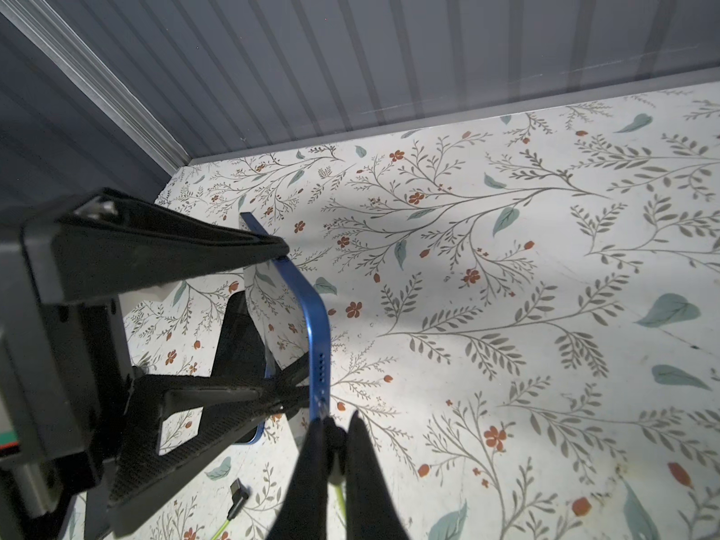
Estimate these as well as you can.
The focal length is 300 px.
Out of the spot at pixel (356, 311) and the small black plug at (335, 444), closest to the camera is the small black plug at (335, 444).
The photo places the blue-edged phone at (317, 337) at a depth of 96 millimetres.
Checking the spot at pixel (462, 474) against the spot at pixel (609, 116), the one with less depth is the spot at pixel (462, 474).
Measured from the camera, the spot at pixel (10, 513) is 86 millimetres away.
The depth of the spot at pixel (256, 168) is 495 millimetres.
From the lens, the spot at pixel (246, 164) is about 511 millimetres away.
